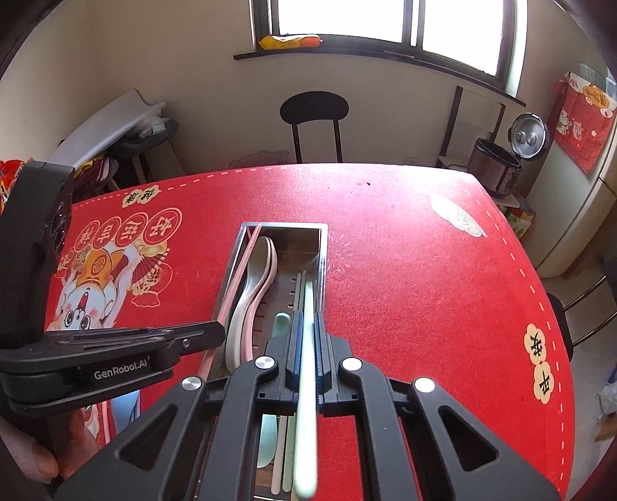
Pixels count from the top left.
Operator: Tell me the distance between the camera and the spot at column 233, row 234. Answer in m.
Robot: roughly 0.312 m
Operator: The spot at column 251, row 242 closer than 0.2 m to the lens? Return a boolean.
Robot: false
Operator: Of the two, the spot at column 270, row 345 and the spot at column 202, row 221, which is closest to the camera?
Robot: the spot at column 270, row 345
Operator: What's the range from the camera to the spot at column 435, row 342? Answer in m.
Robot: roughly 0.211 m
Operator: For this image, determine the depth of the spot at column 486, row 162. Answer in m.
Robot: roughly 0.780 m
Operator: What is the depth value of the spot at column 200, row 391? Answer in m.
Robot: roughly 0.064 m
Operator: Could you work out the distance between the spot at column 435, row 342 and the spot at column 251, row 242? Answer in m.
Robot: roughly 0.226 m
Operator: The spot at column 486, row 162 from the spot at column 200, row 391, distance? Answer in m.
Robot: roughly 1.206 m
